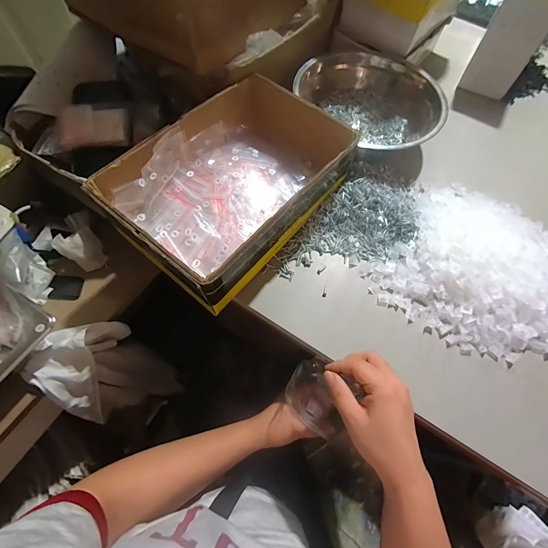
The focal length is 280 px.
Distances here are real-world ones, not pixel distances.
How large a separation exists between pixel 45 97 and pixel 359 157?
50.1 centimetres

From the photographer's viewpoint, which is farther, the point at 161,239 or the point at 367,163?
the point at 367,163

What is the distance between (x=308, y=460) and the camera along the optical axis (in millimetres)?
456

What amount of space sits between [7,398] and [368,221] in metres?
0.56

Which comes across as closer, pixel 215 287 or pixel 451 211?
pixel 215 287

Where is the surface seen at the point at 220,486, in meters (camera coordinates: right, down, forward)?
(-0.076, 0.302, 0.403)

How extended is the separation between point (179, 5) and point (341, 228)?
334 millimetres

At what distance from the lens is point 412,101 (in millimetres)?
484

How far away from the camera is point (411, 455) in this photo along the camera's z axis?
10.67 inches

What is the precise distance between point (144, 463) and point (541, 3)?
3.028 feet

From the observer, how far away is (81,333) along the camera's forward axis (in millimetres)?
398

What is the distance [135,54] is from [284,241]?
1.370ft

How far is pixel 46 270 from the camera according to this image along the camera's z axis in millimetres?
450

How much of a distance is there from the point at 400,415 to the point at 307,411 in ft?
0.52

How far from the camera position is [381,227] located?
0.42m

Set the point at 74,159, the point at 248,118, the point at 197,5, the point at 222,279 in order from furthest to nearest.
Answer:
the point at 248,118
the point at 74,159
the point at 197,5
the point at 222,279

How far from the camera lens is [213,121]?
43.6 centimetres

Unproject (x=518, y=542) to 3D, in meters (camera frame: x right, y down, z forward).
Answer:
(0.455, 0.499, 0.529)

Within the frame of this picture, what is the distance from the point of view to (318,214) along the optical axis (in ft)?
1.41

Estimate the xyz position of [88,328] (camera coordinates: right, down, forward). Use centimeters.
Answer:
(-26.6, 7.8, 40.9)

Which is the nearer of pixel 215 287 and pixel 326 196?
pixel 215 287

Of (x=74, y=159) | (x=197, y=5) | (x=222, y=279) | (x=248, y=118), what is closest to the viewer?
(x=222, y=279)

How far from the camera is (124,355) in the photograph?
0.51 meters
